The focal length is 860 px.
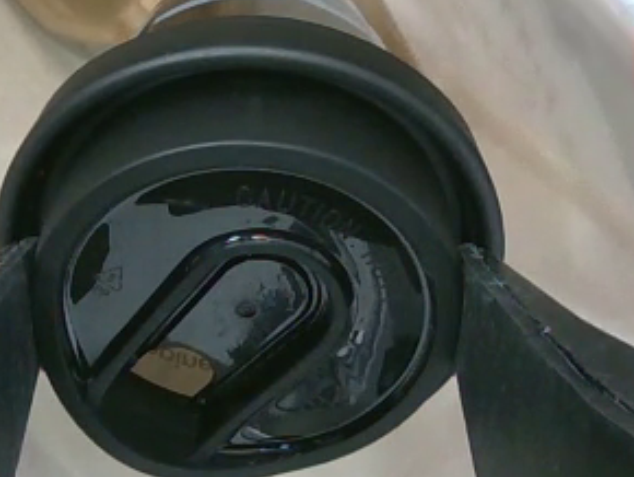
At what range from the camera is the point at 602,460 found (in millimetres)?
84

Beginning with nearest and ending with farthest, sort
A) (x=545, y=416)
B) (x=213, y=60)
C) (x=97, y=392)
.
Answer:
1. (x=545, y=416)
2. (x=213, y=60)
3. (x=97, y=392)

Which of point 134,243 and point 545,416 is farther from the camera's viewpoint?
point 134,243

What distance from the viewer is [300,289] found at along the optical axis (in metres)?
0.14

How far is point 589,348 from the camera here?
101mm

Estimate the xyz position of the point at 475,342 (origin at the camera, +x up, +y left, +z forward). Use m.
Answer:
(-0.016, -0.024, 0.135)

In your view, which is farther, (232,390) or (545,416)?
(232,390)

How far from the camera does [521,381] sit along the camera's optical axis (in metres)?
0.11

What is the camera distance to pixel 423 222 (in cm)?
13.1

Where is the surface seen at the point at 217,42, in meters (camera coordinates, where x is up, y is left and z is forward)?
(0.029, 0.015, 0.127)

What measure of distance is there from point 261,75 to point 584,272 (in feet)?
1.10

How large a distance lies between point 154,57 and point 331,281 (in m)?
0.04

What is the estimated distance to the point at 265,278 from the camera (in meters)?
0.14

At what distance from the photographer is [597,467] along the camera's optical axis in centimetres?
8.5

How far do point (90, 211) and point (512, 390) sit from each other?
65mm

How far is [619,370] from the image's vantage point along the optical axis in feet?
0.31

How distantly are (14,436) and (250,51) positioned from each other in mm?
69

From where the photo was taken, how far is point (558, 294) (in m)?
0.43

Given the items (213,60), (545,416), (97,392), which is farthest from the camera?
(97,392)

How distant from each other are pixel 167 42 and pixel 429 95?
0.04 metres

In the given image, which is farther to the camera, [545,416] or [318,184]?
[318,184]

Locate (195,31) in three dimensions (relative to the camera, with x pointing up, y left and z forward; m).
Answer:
(0.032, 0.019, 0.130)
